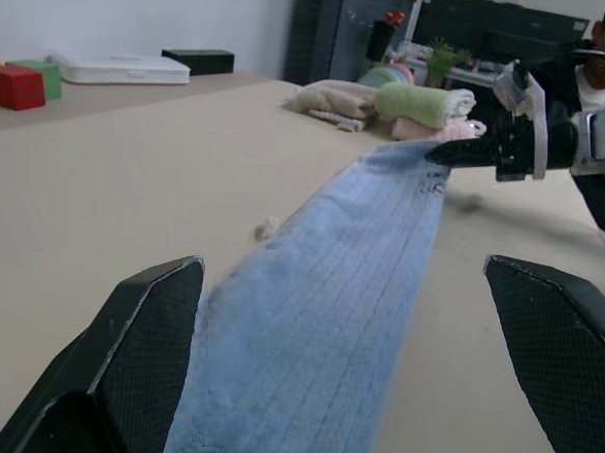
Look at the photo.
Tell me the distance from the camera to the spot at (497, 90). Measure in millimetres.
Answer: 403 mm
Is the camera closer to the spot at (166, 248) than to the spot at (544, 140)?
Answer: yes
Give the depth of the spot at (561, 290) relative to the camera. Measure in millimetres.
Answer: 72 mm
